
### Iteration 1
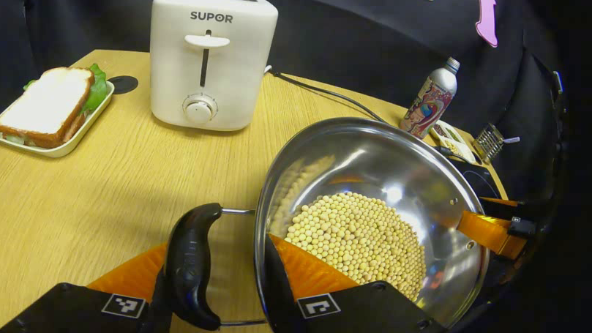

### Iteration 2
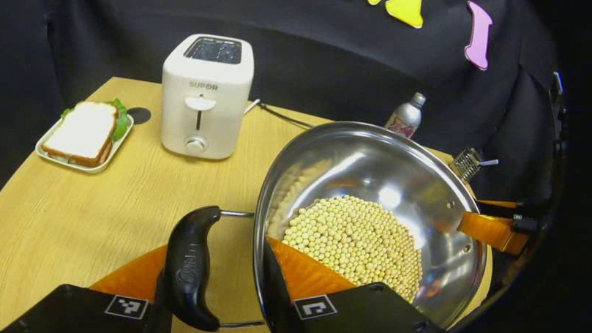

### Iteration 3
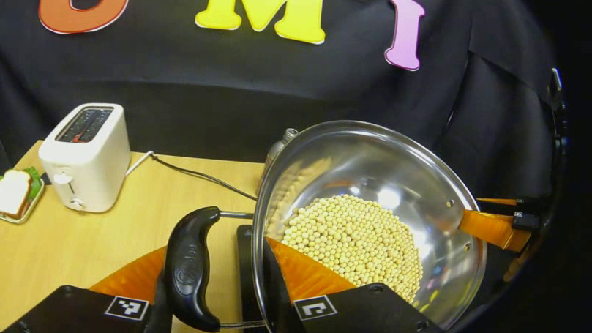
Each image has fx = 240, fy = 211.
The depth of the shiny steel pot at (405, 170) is 10 in.
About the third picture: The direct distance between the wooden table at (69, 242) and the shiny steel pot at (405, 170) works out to 20 in.
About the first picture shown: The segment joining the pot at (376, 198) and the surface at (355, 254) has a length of 3 in.
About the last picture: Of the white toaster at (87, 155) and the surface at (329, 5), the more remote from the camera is the surface at (329, 5).
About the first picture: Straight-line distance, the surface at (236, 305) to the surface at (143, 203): 4 in.
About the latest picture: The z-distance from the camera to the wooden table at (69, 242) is 9 in.
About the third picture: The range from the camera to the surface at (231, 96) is 22 in.
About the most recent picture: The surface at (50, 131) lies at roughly 15 in from the camera.
